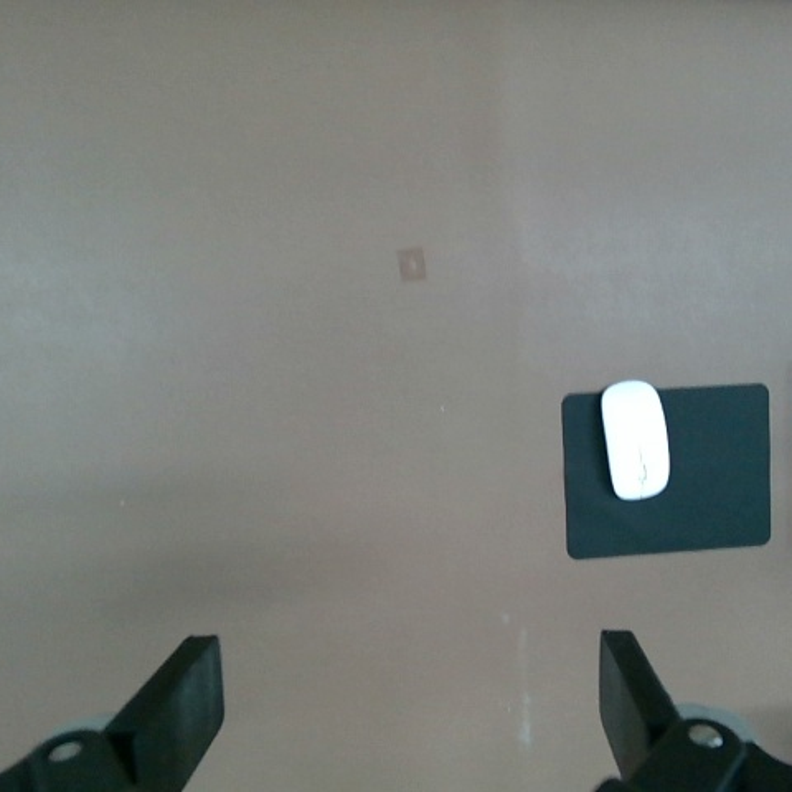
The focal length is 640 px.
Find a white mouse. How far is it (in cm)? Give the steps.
Location: (634, 416)
Opposite edges: (629, 382), (644, 498)
Size in the image = √((644 - 629)² + (498 - 382)²) = 117 px
Real size ≈ 11.3 cm
Distance from the camera = focal length · real size / size in the image = 640 · 11.3 / 117 = 61.8 cm
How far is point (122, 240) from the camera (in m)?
0.57
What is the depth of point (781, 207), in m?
0.61
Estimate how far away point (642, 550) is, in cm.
62.8
